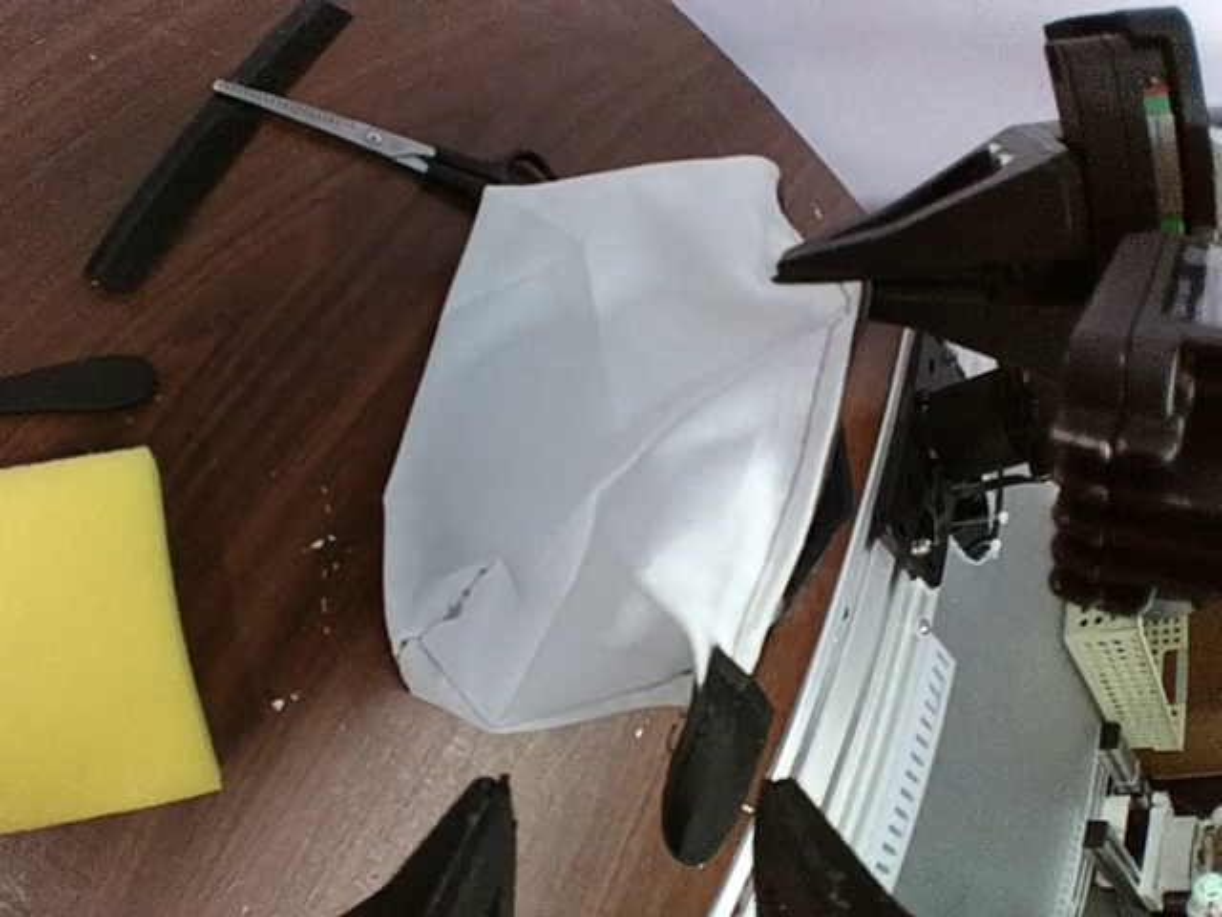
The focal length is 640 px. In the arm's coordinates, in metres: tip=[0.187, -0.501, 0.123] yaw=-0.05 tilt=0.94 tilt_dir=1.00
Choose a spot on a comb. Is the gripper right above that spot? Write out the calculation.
Comb: at (201, 153)
Spot straight below the gripper: (431, 751)
Gap right in the image ≈ -0.118 m
Gap up in the image ≈ 0.182 m
Image right, in the arm's axes = (cos(yaw), sin(yaw)) = (cos(-0.05), sin(-0.05)) = (0.999, -0.050)
Image up, in the arm's axes = (-sin(yaw), cos(yaw)) = (0.050, 0.999)
Move = gap right × image right + gap up × image up = -0.118 × (0.999, -0.050) + 0.182 × (0.050, 0.999) = (-0.109, 0.188) m
New position = tip + move = (0.187, -0.501) + (-0.109, 0.188) = (0.078, -0.313) m
Length of the move = √((-0.109)² + 0.188²) = 0.217 m
Lined up (within 0.02 m)? 0.217 ≥ 0.02, so no
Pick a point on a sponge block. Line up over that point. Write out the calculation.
Sponge block: at (104, 730)
Spot straight below the gripper: (431, 751)
Gap right in the image ≈ -0.094 m
Gap up in the image ≈ -0.002 m
Image right, in the arm's axes = (cos(yaw), sin(yaw)) = (cos(-0.05), sin(-0.05)) = (0.999, -0.050)
Image up, in the arm's axes = (-sin(yaw), cos(yaw)) = (0.050, 0.999)
Move = gap right × image right + gap up × image up = -0.094 × (0.999, -0.050) + (-0.002) × (0.050, 0.999) = (-0.094, 0.003) m
New position = tip + move = (0.187, -0.501) + (-0.094, 0.003) = (0.093, -0.498) m
Length of the move = √((-0.094)² + 0.003²) = 0.094 m
Lined up before the move (within 0.02 m)? 0.094 ≥ 0.02, so no
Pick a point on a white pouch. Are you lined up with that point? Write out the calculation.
White pouch: at (587, 314)
Spot straight below the gripper: (431, 751)
Gap right in the image ≈ 0.011 m
Gap up in the image ≈ 0.120 m
Image right, in the arm's axes = (cos(yaw), sin(yaw)) = (cos(-0.05), sin(-0.05)) = (0.999, -0.050)
Image up, in the arm's axes = (-sin(yaw), cos(yaw)) = (0.050, 0.999)
Move = gap right × image right + gap up × image up = 0.011 × (0.999, -0.050) + 0.120 × (0.050, 0.999) = (0.017, 0.119) m
New position = tip + move = (0.187, -0.501) + (0.017, 0.119) = (0.204, -0.382) m
Length of the move = √(0.017² + 0.119²) = 0.120 m
Lined up (within 0.02 m)? 0.120 ≥ 0.02, so no
